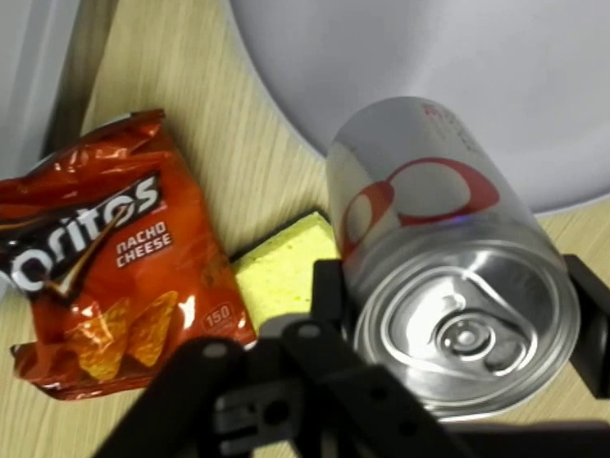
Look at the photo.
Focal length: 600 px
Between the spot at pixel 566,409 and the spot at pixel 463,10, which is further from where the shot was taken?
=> the spot at pixel 566,409
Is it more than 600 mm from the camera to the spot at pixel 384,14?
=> no
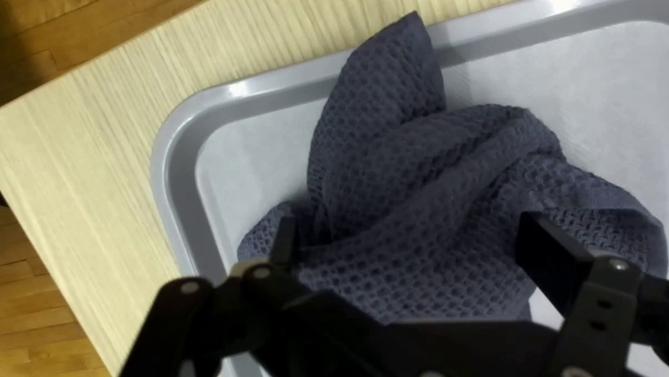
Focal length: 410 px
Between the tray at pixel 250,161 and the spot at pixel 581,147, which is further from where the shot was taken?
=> the tray at pixel 250,161
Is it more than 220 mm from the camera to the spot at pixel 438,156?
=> no
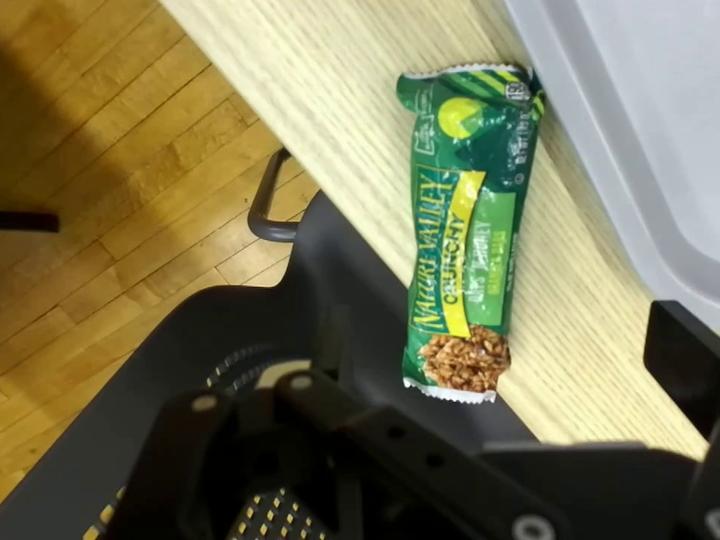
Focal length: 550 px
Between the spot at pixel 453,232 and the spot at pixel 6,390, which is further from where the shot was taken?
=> the spot at pixel 6,390
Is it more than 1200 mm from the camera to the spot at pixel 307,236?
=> no
